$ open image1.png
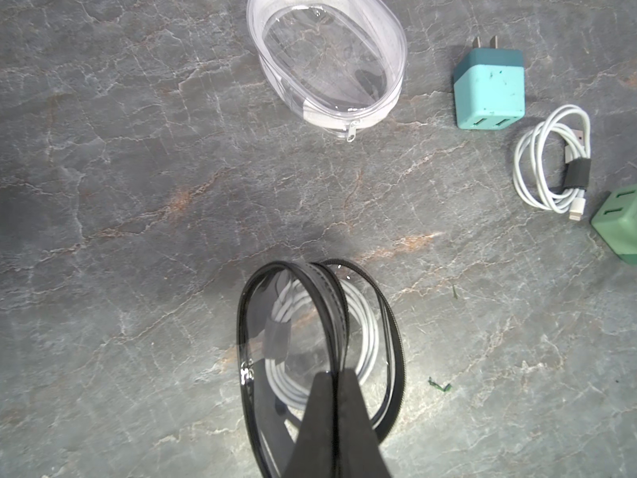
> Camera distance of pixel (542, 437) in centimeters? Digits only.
19.7
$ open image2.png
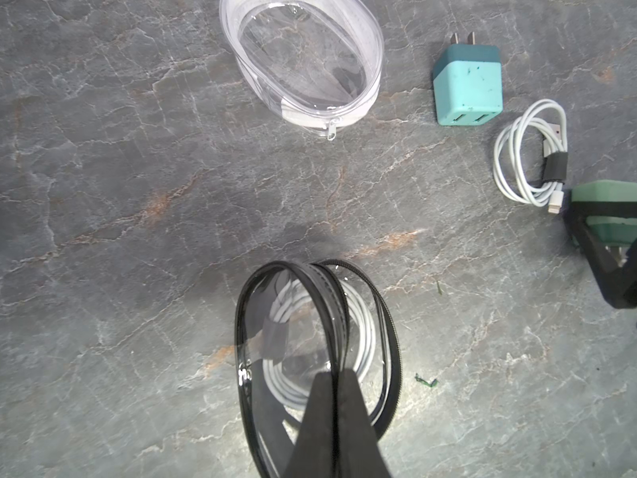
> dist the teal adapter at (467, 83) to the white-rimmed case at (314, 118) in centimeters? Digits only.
11.1
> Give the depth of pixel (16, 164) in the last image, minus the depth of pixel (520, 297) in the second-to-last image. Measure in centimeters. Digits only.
-3.1
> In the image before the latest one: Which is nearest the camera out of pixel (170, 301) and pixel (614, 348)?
pixel (170, 301)
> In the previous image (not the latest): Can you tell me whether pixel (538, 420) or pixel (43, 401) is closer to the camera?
pixel (43, 401)
